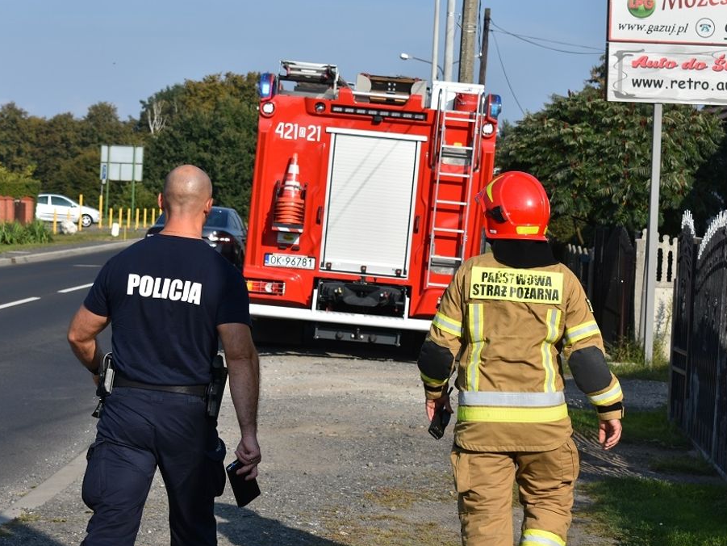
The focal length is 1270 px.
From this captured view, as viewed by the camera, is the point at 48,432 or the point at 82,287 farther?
the point at 82,287

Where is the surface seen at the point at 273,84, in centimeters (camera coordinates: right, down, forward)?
(-100, -208, 1407)

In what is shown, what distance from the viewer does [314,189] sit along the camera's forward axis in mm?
14082

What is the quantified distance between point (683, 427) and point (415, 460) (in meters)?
2.74

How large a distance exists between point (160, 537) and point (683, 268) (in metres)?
5.76

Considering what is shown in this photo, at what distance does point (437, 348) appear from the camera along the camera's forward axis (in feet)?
15.5

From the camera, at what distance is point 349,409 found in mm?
10870

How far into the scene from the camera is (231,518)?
6698 mm

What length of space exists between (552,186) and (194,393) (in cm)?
1807

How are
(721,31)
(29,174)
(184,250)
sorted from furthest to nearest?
(29,174), (721,31), (184,250)

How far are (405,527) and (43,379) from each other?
20.9 ft

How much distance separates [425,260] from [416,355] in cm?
225

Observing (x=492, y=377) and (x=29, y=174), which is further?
(x=29, y=174)

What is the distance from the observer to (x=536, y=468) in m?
4.76

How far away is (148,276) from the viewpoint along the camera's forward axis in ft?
14.7

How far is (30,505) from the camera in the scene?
6.78m

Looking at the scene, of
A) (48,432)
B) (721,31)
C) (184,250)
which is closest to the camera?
(184,250)

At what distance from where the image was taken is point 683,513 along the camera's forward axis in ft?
23.3

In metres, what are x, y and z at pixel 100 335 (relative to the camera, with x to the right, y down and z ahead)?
(-3.38, 0.80, 16.31)

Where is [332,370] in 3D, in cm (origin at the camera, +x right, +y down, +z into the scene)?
(-33, 106, 1383)

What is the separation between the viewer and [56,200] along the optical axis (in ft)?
196

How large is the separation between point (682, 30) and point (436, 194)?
3.80m

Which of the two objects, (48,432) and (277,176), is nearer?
(48,432)
